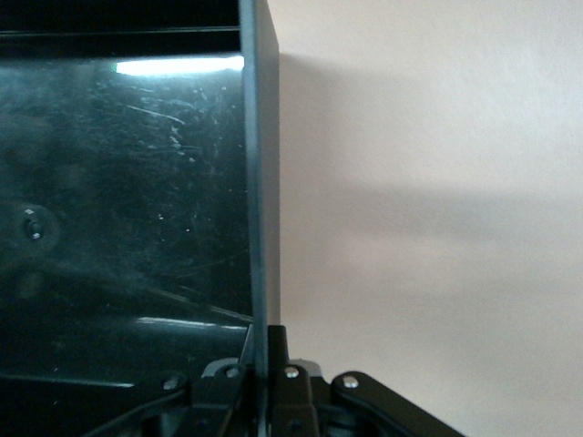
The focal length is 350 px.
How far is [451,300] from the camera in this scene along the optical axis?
0.248 metres

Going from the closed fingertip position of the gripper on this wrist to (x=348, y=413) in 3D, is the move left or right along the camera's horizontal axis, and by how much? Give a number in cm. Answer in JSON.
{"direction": "right", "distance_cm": 2.7}

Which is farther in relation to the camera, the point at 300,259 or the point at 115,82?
the point at 300,259

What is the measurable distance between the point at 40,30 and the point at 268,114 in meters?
0.156

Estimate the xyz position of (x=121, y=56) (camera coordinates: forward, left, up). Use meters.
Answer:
(0.189, 0.093, 0.088)

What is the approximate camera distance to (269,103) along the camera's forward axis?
0.122 m

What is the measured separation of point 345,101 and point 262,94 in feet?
0.404

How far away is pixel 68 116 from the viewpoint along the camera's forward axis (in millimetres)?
200

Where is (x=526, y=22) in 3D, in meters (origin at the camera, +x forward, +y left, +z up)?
(0.203, -0.136, 0.115)

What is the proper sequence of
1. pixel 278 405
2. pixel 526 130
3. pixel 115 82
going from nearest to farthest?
pixel 278 405
pixel 115 82
pixel 526 130

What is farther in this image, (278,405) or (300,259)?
(300,259)

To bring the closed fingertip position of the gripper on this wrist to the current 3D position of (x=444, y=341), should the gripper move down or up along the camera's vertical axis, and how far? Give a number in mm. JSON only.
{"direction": "down", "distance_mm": 30}

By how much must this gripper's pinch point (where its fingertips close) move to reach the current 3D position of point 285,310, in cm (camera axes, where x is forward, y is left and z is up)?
(8.6, -0.5, -0.5)

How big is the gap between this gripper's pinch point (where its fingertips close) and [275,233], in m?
0.054

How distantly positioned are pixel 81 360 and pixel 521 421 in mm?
332

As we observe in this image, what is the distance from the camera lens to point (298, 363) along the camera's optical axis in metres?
0.128

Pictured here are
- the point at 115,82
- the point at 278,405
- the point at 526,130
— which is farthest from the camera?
the point at 526,130

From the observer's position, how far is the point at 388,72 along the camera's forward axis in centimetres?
21.0

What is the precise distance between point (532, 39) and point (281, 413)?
0.241m

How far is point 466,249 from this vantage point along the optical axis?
238 millimetres

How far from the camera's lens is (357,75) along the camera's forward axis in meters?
0.211

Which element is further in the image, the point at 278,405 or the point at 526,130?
the point at 526,130

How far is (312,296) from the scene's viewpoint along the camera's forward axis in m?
0.247

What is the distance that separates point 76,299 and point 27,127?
11.1 centimetres

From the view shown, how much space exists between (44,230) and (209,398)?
18.5 cm

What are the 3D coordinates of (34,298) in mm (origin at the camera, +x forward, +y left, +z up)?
(233, 173, -52)

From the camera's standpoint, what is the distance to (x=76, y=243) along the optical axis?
222 millimetres
